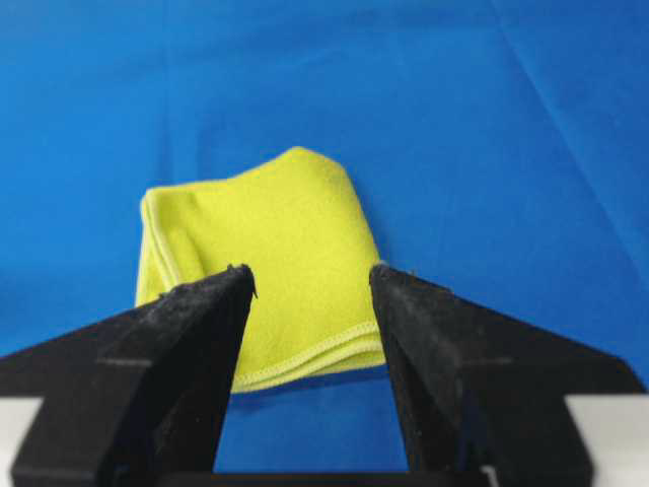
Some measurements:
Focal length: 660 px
Farther one, the spot at pixel [126, 259] or the spot at pixel [56, 413]? Reply in plain English.
The spot at pixel [126, 259], I'd say.

I'd like the distance from the camera to the spot at pixel [71, 188]. Answer in m. Reply in plain English.
Estimated at 0.464 meters.

the depth at the spot at pixel [620, 390], in m? Reply in plain English.
Around 0.079 meters.

